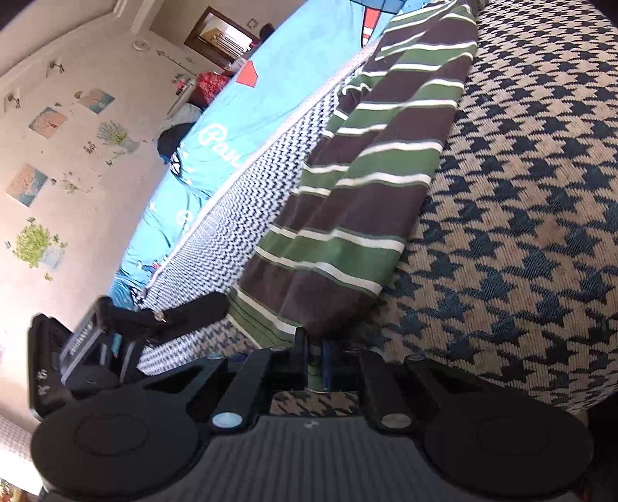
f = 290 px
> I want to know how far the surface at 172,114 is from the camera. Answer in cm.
Around 186.5 centimetres
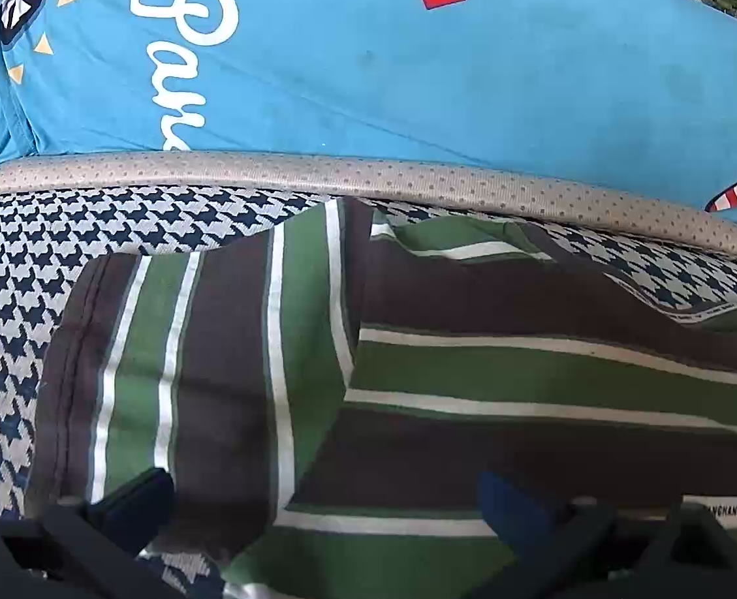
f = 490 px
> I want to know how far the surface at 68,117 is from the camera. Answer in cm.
Around 31.6 centimetres
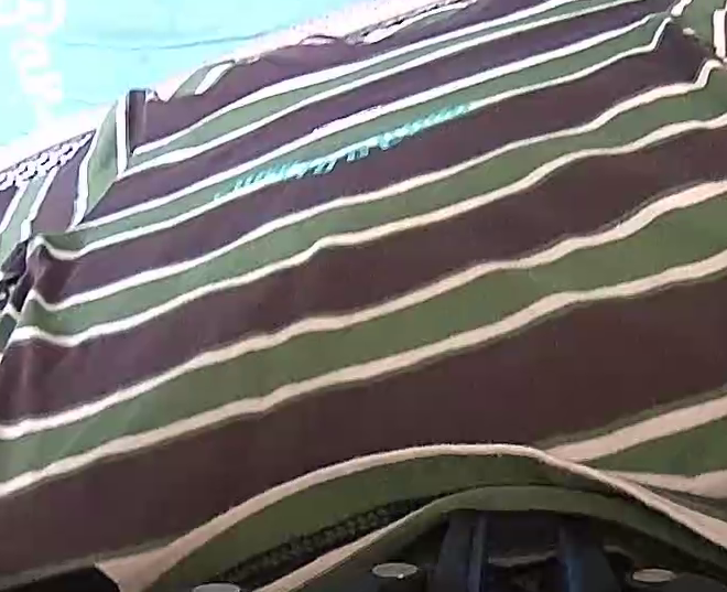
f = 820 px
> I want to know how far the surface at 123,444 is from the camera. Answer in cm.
Around 27.1 centimetres
